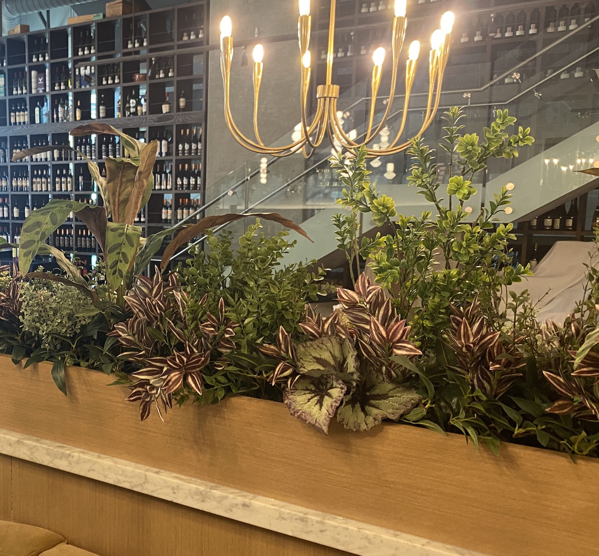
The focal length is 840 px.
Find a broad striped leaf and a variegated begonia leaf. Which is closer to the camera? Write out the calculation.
Broad striped leaf: pixel (217, 223), depth: about 194.6 cm
Variegated begonia leaf: pixel (375, 404), depth: about 163.8 cm
Compare the depths: 163.8 < 194.6
Closer: variegated begonia leaf
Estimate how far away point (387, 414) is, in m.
1.617
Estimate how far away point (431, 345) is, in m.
1.712
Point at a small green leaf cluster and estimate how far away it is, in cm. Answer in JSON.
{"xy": [250, 284], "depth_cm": 177.1}
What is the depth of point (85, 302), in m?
2.011
